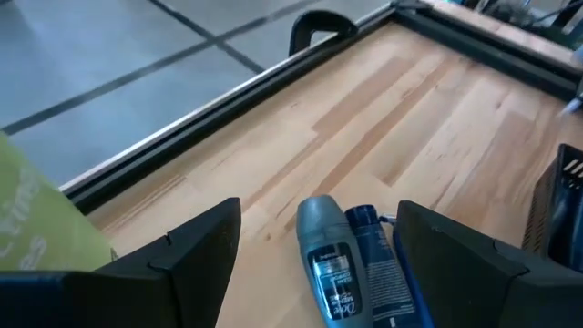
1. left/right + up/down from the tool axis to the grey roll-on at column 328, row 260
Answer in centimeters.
Adjust 1.6 centimetres to the right and 8.4 centimetres down.
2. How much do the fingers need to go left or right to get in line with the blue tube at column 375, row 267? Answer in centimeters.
That's 5.6 centimetres to the right.
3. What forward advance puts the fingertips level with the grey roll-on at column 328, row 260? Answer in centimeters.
Still 8.4 centimetres.
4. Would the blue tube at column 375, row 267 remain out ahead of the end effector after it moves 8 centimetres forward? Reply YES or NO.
YES
